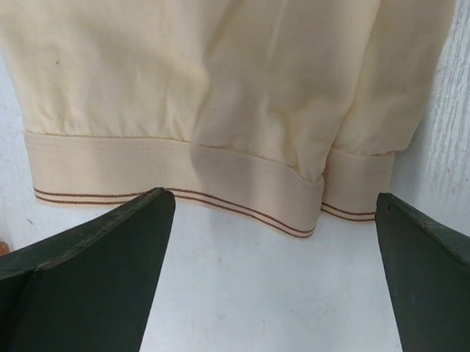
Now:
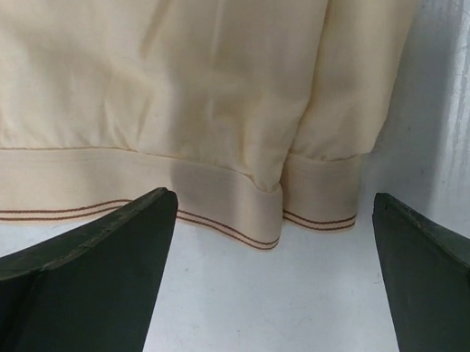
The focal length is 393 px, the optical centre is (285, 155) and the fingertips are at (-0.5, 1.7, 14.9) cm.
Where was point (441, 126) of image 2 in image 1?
[467, 129]
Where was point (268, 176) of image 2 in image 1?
[313, 167]
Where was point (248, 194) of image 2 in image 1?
[291, 184]
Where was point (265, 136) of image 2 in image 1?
[312, 132]
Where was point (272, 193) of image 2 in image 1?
[316, 183]
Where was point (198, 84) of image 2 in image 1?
[254, 83]
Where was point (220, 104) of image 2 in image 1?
[273, 102]
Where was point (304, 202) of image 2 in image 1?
[342, 194]
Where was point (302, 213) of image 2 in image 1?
[339, 204]
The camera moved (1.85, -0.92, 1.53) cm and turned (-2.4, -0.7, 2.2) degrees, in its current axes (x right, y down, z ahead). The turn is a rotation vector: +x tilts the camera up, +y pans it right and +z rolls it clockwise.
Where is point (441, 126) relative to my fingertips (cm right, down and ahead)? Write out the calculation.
In image 1: (467, 129)
Lens distortion: small
Without the rotation = (467, 129) rotated by (2.4, 0.7, -2.2) degrees = (472, 105)
Disparity in x = 472 - 441 = 31 px
Pixels from centre = 472 - 285 = 187 px
Depth = (focal length × move right - pixels from centre × move ahead) / disparity = (393 × 1.85 - 187 × 1.53) / 31 = (727.05 - 286.11) / 31 = 440.94 / 31 = 14.2 cm
Right of the camera = (x - centre x) × depth / focal length = (441 - 285) × 14.2 / 393 = 5.6 cm
Down from the camera = (y - centre y) × depth / focal length = (126 - 155) × 14.2 / 393 = -1.0 cm
From the fingertips = (right, down, depth) - fingertips = (5.6, -1.0, 14.2) - (-0.5, 1.7, 14.9) = (6.1, -2.7, -0.7) cm
Would closing now pinch that exact spot? no
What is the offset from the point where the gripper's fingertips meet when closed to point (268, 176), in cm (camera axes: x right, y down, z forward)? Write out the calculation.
In image 1: (313, 167)
Lens distortion: small
Without the rotation = (313, 167) rotated by (2.4, 0.7, -2.2) degrees = (318, 149)
Disparity in x = 318 - 268 = 50 px
Pixels from centre = 318 - 285 = 33 px
Depth = (focal length × move right - pixels from centre × move ahead) / disparity = (393 × 1.85 - 33 × 1.53) / 50 = (727.05 - 50.49) / 50 = 676.56 / 50 = 13.5 cm
Right of the camera = (x - centre x) × depth / focal length = (268 - 285) × 13.5 / 393 = -0.6 cm
Down from the camera = (y - centre y) × depth / focal length = (176 - 155) × 13.5 / 393 = 0.7 cm
From the fingertips = (right, down, depth) - fingertips = (-0.6, 0.7, 13.5) - (-0.5, 1.7, 14.9) = (-0.1, -1.0, -1.4) cm
Would closing now pinch that exact spot? maybe
